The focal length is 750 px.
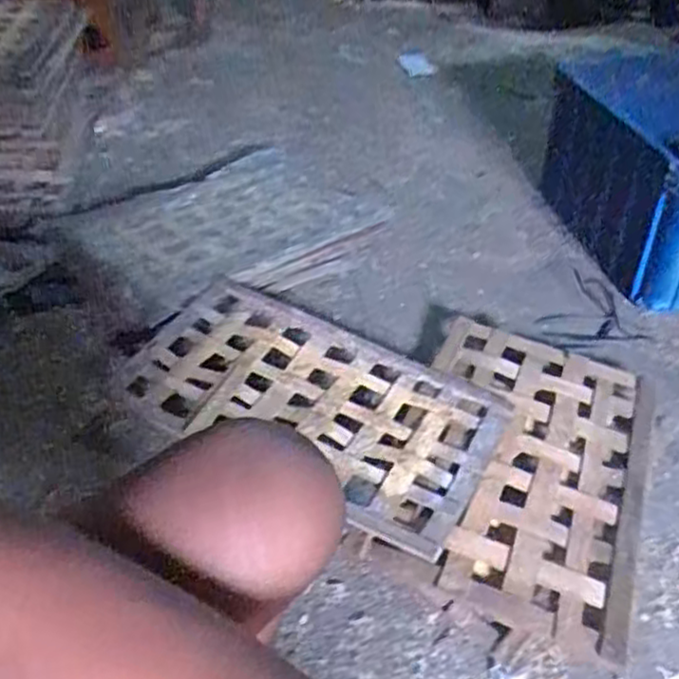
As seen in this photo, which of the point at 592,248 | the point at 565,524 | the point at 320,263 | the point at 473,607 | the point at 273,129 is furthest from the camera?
the point at 273,129

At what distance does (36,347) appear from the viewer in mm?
1162

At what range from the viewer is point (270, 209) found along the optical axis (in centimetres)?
144.3

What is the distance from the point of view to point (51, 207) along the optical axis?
1.356m

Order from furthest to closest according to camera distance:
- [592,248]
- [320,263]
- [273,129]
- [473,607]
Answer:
[273,129], [592,248], [320,263], [473,607]

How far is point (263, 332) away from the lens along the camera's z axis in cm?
116.4

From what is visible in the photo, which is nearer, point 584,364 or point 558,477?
point 558,477

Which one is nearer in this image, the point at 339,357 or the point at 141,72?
the point at 339,357

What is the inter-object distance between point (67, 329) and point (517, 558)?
2.474 feet

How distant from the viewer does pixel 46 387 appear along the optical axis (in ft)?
3.660

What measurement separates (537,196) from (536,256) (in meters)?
0.219

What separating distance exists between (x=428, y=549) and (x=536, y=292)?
678 mm

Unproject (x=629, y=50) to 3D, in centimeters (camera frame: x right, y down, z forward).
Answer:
(69.6, -69.3, 182.8)

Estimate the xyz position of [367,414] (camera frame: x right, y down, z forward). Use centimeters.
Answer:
(4.0, 10.8, 108.2)

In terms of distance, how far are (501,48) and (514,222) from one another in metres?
0.979

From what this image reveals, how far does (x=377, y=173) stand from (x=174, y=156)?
1.443ft

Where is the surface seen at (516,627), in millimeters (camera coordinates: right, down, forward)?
(205, 335, 870)

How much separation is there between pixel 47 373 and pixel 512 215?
1.019 metres

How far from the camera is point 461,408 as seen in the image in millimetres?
1102

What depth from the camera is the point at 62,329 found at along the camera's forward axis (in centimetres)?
118.3

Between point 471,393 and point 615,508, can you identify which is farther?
point 471,393

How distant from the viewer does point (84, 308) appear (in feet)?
4.088

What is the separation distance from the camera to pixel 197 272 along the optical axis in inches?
49.56
